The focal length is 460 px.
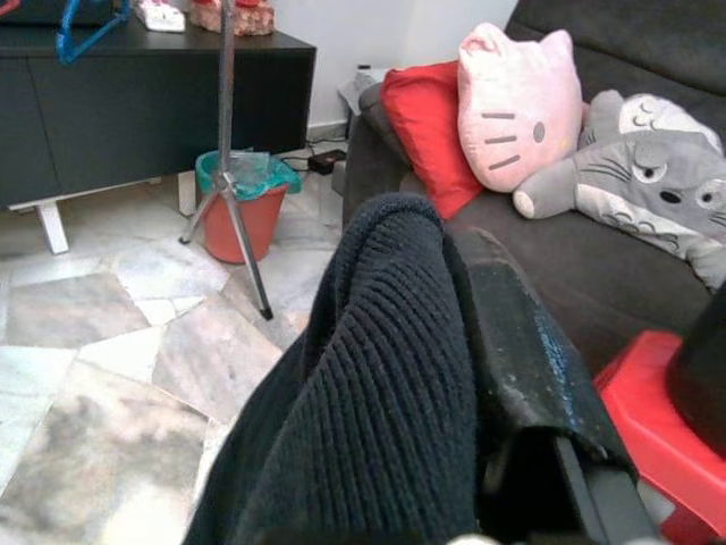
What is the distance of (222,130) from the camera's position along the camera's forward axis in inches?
41.51

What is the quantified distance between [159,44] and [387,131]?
59.9 cm

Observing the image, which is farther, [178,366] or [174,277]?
[174,277]

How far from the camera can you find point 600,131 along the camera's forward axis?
1.093 meters

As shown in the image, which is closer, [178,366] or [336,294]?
[336,294]

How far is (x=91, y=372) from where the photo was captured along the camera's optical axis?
1.012 meters

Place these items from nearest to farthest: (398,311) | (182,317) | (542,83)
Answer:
(398,311) → (542,83) → (182,317)

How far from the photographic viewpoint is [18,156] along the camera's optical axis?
1.016 metres

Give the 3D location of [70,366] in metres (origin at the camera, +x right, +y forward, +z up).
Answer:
(-0.648, 1.016, -0.222)

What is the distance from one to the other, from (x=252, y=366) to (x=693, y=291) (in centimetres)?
96.4

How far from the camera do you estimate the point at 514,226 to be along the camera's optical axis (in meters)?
1.024

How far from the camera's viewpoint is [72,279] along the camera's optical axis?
1.227 metres

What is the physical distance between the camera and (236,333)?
1.179m

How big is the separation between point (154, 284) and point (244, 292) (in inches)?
9.53

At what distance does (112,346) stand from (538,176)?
41.14 inches

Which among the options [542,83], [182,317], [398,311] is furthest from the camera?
[182,317]

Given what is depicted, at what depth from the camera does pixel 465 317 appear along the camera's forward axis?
66 mm

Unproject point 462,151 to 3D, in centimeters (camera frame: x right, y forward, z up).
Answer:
(22.2, 103.7, 25.6)

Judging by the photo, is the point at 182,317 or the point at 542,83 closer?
the point at 542,83

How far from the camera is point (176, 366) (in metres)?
1.064

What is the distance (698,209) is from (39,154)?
1421 mm

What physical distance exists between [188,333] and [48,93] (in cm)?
61.0

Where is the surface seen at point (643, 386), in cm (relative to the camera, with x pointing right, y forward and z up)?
(41.2, 67.6, -17.8)
